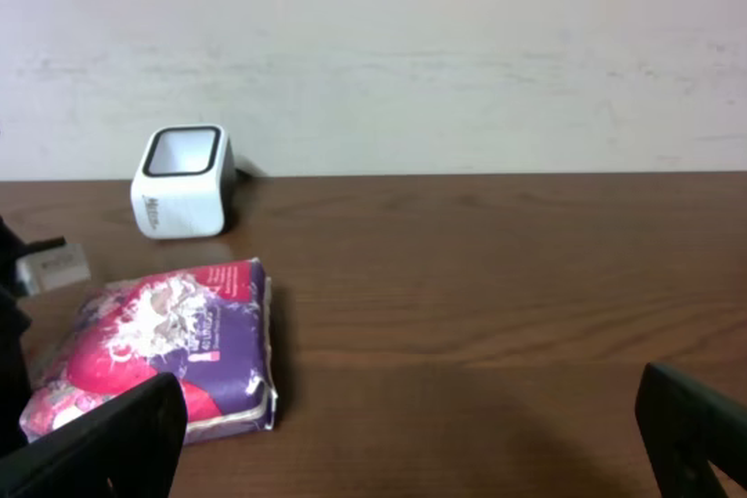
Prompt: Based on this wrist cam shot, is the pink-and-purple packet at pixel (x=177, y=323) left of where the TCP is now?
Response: Yes.

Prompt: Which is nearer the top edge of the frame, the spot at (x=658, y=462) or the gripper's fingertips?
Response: The gripper's fingertips.

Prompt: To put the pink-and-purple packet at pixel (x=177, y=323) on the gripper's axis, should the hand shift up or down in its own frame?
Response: down

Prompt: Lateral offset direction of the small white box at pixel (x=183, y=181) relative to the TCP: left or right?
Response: left

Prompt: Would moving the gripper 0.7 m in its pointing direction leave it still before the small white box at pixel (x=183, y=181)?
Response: No.

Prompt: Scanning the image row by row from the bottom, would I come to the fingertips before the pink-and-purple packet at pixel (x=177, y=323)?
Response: Yes.

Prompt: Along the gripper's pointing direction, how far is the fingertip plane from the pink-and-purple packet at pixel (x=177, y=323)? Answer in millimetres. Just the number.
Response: 154

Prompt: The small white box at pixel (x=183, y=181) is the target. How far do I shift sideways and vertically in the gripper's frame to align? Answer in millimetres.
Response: 222 to the left, 55 down

